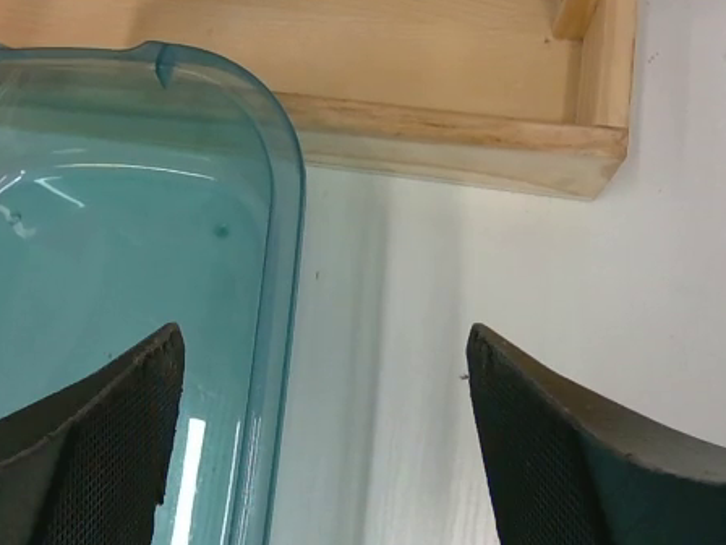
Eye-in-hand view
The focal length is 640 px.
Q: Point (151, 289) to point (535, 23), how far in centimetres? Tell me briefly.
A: From point (151, 289) to point (535, 23) it is 26.7 cm.
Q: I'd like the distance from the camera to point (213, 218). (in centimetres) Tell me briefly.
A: Judging by eye, point (213, 218) is 35.3 cm from the camera.
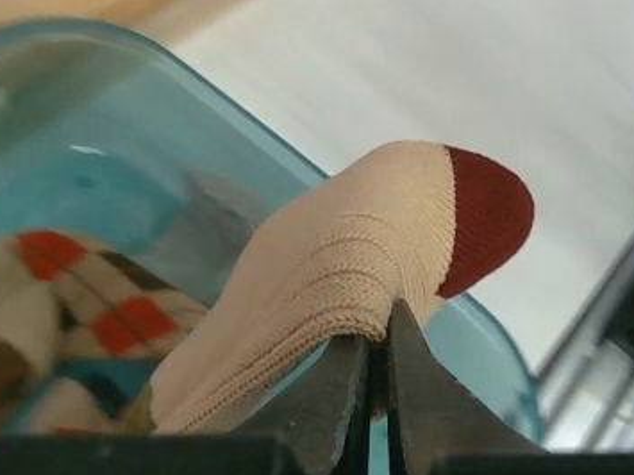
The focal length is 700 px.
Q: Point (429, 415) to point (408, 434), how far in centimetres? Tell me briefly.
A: From point (429, 415) to point (408, 434) it is 0.7 cm.
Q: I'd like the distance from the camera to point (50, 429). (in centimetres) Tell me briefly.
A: Judging by eye, point (50, 429) is 31.9 cm from the camera.
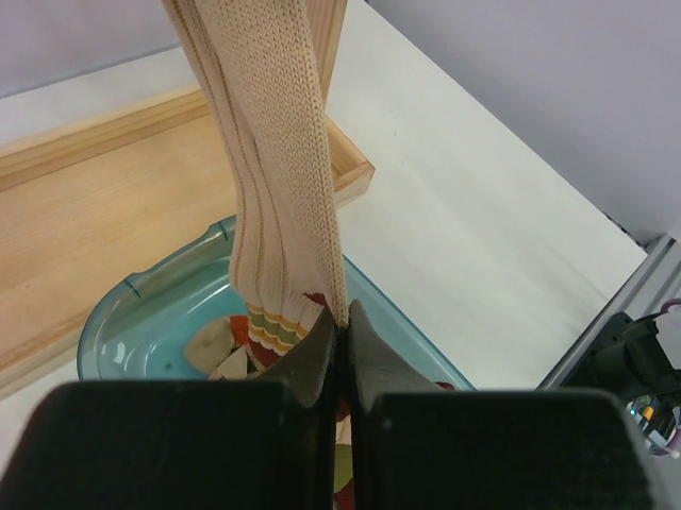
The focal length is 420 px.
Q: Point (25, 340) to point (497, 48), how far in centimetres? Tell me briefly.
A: From point (25, 340) to point (497, 48) it is 78.9 cm.
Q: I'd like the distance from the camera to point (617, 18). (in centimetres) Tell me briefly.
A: Judging by eye, point (617, 18) is 57.3 cm from the camera.
